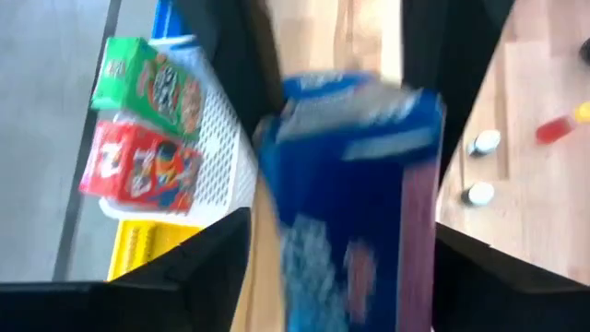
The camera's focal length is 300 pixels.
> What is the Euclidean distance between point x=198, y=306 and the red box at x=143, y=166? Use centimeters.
25.5cm
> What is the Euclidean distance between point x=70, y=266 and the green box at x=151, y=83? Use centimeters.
154.9cm
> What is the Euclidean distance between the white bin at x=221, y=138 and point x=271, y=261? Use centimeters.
16.4cm
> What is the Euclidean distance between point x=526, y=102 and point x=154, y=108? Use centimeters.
39.2cm
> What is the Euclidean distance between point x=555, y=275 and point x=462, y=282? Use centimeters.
1.8cm
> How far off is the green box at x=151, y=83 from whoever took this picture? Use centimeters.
30.5cm
